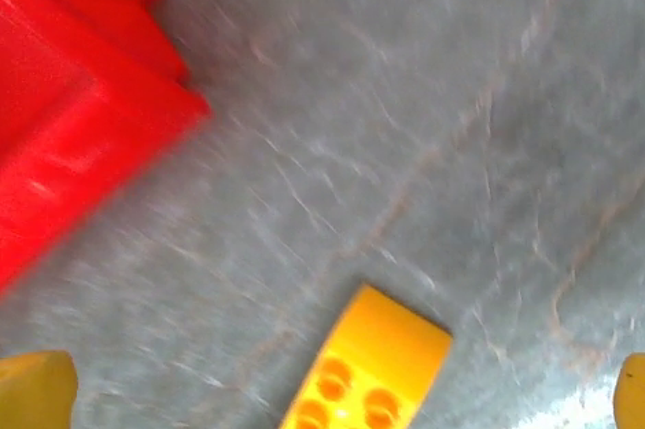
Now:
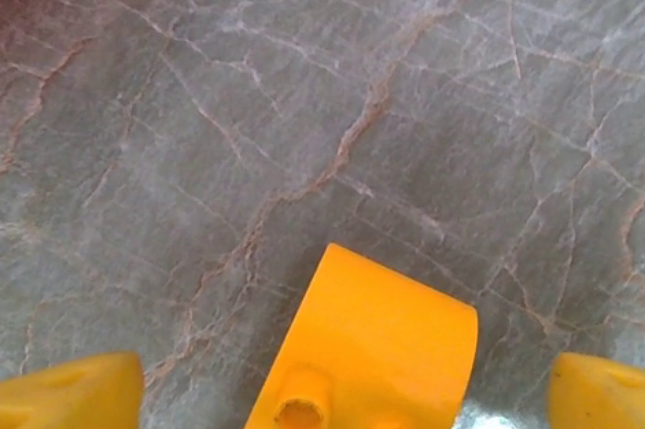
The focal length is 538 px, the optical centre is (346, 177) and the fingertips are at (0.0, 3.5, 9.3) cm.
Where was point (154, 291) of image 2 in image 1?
[263, 300]
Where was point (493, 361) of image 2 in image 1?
[463, 372]
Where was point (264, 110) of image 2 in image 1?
[331, 201]
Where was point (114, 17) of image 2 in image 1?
[251, 139]
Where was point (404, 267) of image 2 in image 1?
[410, 305]
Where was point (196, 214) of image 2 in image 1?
[289, 257]
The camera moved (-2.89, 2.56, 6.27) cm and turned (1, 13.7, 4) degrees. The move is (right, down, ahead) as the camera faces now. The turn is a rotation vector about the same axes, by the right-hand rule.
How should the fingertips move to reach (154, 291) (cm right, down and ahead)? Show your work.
Match in image 1: (263, 300)
Lens distortion: small
Corrected for the turn = (263, 300) rotated by (-1, -13.7, -4) degrees = (133, 329)
Disparity in y = 329 - 291 = 38 px
Pixels from centre = 329 - 177 = 152 px
Depth = (focal length * move down - pixels from centre * move ahead) / disparity = (538 * 2.56 - 152 * 6.27) / 38 = (1377.28 - 953.04) / 38 = 424.24 / 38 = 11.2 cm
Right of the camera = (x - centre x) * depth / focal length = (154 - 346) * 11.2 / 538 = -4.0 cm
Down from the camera = (y - centre y) * depth / focal length = (291 - 177) * 11.2 / 538 = 2.4 cm
Offset = (right, down, depth) - fingertips = (-4.0, 2.4, 11.2) - (0.0, 3.5, 9.3) = (-4.0, -1.1, 1.9) cm
Would the fingertips close on that exact spot? no
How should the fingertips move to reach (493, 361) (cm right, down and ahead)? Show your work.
Match in image 1: (463, 372)
Lens distortion: small
Corrected for the turn = (463, 372) rotated by (-1, -13.7, -4) degrees = (346, 374)
Disparity in x = 346 - 493 = -147 px
Pixels from centre = 346 - 346 = 0 px
Depth = (focal length * move right - pixels from centre * move ahead) / disparity = (538 * (-2.89) - 0 * 6.27) / (-147) = (-1554.82 - 0) / (-147) = -1554.82 / (-147) = 10.6 cm
Right of the camera = (x - centre x) * depth / focal length = (493 - 346) * 10.6 / 538 = 2.9 cm
Down from the camera = (y - centre y) * depth / focal length = (361 - 177) * 10.6 / 538 = 3.6 cm
Offset = (right, down, depth) - fingertips = (2.9, 3.6, 10.6) - (0.0, 3.5, 9.3) = (2.9, 0.1, 1.3) cm
Would the fingertips close on that exact spot? maybe
